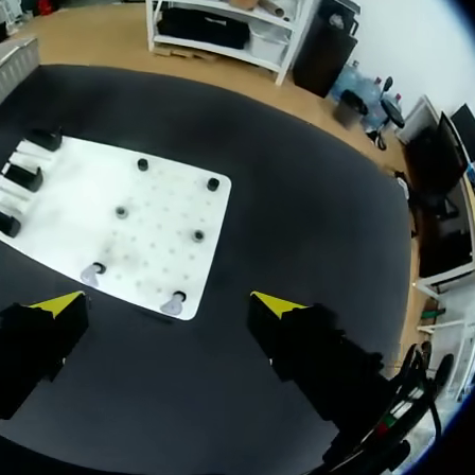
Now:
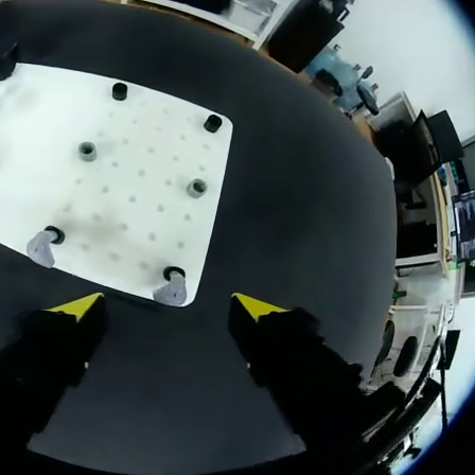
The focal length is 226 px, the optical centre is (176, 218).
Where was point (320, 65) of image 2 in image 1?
[343, 85]
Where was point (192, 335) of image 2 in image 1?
[193, 343]
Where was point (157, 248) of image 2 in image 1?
[169, 279]
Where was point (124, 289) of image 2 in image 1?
[146, 306]
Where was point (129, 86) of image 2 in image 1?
[150, 159]
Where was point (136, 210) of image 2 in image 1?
[154, 252]
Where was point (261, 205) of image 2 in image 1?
[254, 245]
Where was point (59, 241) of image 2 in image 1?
[102, 272]
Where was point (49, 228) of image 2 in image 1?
[95, 263]
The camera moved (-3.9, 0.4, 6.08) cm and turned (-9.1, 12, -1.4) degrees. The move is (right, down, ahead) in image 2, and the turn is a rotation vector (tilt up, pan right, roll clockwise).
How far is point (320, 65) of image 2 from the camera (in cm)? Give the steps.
In image 1: (343, 85)
Lens distortion: too large to triangulate
Depth by eye ≈ 131.3 cm
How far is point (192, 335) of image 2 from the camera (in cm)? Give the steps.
In image 1: (193, 343)
Lens distortion: too large to triangulate
Depth by eye ≈ 14.6 cm
